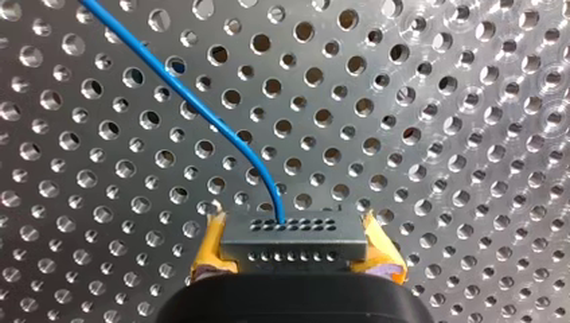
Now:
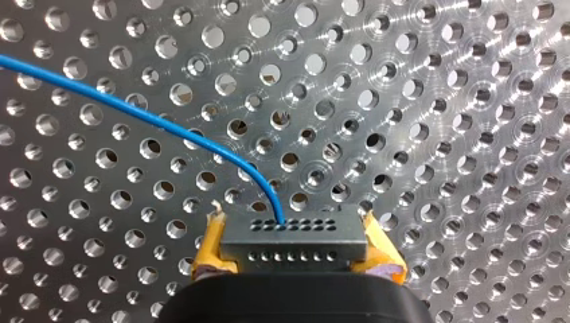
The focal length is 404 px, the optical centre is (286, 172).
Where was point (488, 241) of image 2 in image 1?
out of view
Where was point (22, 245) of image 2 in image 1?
[158, 98]
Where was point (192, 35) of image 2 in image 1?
out of view
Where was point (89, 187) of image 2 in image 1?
[228, 31]
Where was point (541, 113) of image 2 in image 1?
out of view
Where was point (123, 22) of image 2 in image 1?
out of view
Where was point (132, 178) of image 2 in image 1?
[272, 20]
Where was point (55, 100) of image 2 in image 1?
out of view
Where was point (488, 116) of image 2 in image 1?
out of view
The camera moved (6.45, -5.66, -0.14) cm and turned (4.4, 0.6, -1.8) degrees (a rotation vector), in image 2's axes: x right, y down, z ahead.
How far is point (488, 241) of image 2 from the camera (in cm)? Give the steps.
Match in image 1: out of view, so can't triangulate
Depth by eye ≈ 20.2 cm
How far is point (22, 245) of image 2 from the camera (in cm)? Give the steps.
Match in image 1: (158, 98)
Lens distortion: small
Corrected for the turn = (158, 98) rotated by (-4.4, -0.6, 1.8) degrees = (157, 125)
Parallax in x = 157 - 22 = 135 px
Pixels from centre = 157 - 286 = -129 px
Depth = (focal length × move right - pixels from centre × move ahead) / parallax = (404 × 6.45 - (-129) × (-0.14)) / 135 = (2605.8 - 18.06) / 135 = 2587.74 / 135 = 19.2 cm
